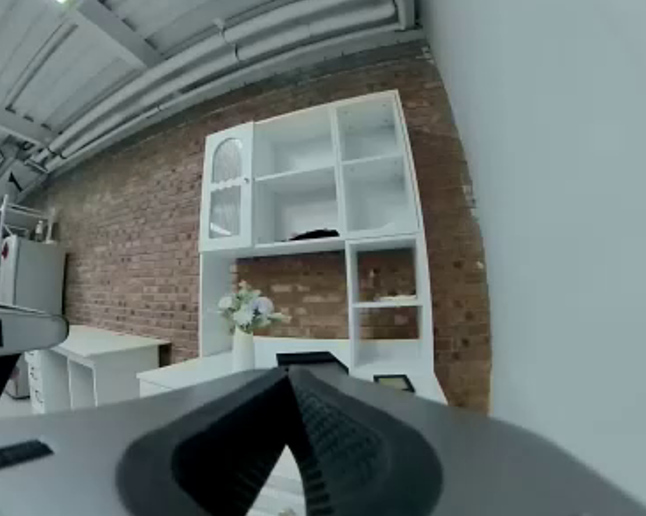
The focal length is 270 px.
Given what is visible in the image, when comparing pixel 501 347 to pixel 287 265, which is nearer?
pixel 501 347

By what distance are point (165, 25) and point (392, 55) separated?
1.59m

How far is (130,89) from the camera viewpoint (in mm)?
1395

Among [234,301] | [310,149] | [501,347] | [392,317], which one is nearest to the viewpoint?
[234,301]

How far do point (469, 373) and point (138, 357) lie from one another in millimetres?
1730

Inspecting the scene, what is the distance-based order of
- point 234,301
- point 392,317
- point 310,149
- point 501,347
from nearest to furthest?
point 234,301 → point 501,347 → point 392,317 → point 310,149

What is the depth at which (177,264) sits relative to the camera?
1.59m

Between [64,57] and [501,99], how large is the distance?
2.90m

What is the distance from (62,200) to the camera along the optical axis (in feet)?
7.25

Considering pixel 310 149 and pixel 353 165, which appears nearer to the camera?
pixel 353 165

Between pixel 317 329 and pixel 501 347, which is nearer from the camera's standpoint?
pixel 501 347

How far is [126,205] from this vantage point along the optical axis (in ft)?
5.97

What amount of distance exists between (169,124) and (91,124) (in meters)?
0.97

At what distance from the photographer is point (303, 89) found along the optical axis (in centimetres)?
150.0

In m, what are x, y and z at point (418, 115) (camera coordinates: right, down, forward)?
(0.528, -0.749, 1.299)

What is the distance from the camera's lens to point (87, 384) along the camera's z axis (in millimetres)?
1144

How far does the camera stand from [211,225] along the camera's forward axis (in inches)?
46.56

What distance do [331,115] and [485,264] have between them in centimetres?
96.4

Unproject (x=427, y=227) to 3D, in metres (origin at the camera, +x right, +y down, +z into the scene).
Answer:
(0.495, -0.141, 1.238)

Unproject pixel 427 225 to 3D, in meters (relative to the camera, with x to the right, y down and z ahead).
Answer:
(0.496, -0.150, 1.239)

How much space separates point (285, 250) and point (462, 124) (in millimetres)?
1044

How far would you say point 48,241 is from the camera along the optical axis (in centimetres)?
207.9

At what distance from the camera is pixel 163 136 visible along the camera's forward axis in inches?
70.71
